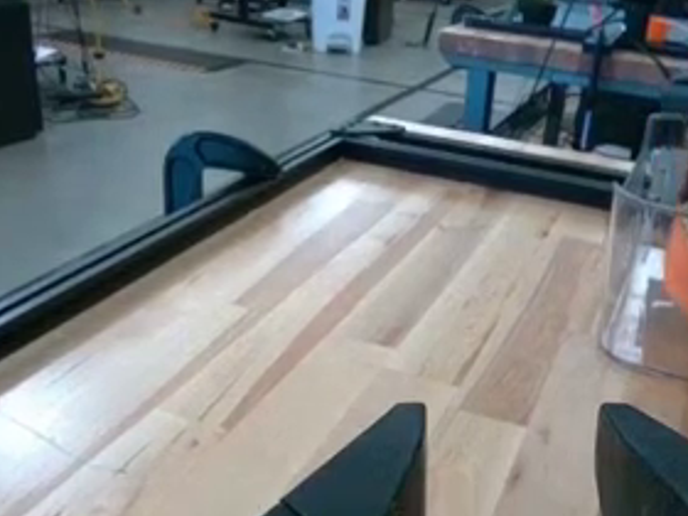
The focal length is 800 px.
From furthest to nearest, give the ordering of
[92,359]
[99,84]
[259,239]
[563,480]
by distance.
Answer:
[99,84] → [259,239] → [92,359] → [563,480]

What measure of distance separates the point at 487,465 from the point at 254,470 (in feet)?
0.361

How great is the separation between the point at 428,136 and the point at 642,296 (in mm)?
435

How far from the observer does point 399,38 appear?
538.0cm

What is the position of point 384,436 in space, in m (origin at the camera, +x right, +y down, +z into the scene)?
(0.005, 0.021, 0.092)

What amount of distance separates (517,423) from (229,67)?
174.77 inches

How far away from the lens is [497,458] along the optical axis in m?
0.381

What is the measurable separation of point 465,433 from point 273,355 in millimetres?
126

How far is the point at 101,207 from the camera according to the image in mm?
2960

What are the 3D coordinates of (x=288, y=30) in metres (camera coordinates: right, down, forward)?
(-0.331, -1.441, 5.247)

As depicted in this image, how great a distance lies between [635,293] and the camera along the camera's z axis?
45.0 centimetres

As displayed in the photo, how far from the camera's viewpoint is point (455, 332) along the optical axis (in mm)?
498

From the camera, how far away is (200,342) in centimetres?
47.3

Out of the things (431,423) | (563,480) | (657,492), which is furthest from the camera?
(431,423)

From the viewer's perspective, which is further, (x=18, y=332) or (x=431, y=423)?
(x=18, y=332)

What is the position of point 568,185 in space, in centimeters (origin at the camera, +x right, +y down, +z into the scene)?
(21.4, -6.9, 73.9)

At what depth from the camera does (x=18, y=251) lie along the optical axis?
2618 mm

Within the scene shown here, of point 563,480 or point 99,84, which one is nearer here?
point 563,480

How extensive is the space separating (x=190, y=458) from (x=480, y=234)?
0.349m

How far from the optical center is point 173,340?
1.560ft

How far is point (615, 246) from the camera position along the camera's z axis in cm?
44.8

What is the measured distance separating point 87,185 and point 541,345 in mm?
2903

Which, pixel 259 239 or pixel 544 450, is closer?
pixel 544 450
